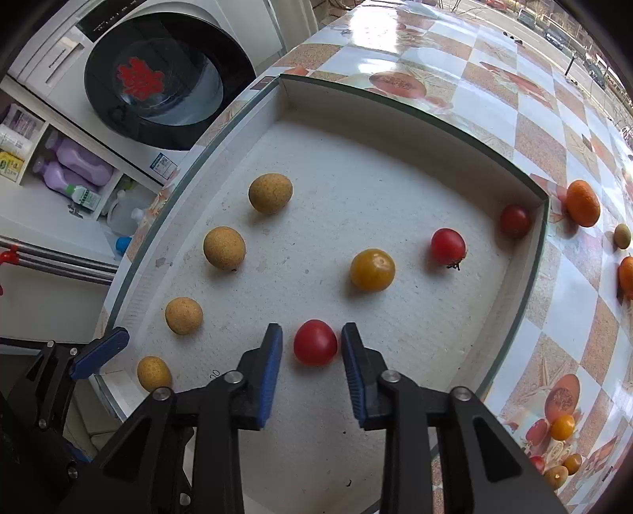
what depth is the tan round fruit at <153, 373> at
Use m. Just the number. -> 0.128
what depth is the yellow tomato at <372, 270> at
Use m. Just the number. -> 0.114
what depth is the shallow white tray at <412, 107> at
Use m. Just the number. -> 0.115
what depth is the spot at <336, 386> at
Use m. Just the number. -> 0.124
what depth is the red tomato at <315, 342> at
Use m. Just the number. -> 0.112
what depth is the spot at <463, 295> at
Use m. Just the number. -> 0.120
